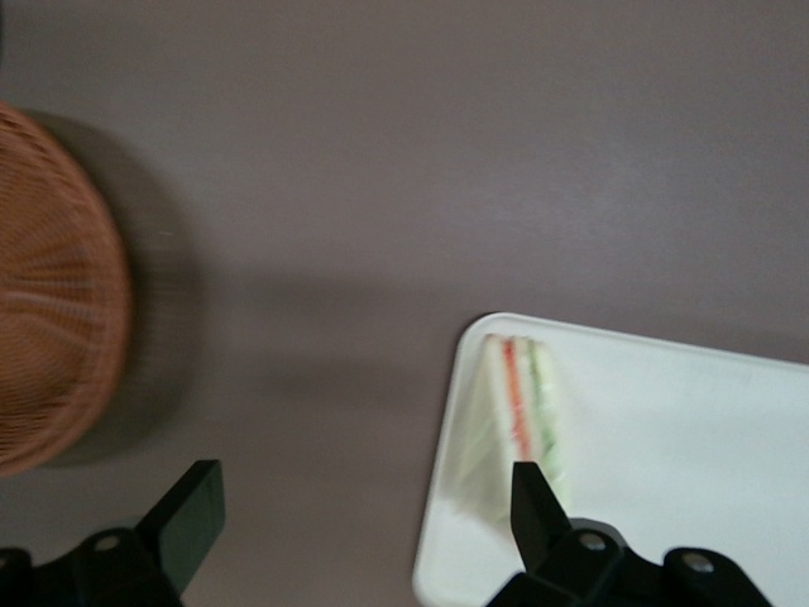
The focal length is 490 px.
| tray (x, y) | <684, 468> |
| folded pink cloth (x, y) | Not in frame |
